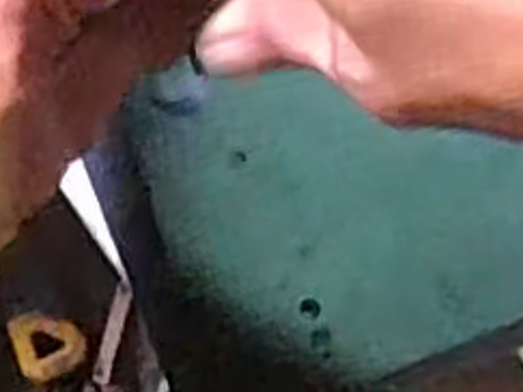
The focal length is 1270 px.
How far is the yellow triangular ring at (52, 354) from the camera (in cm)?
66.1
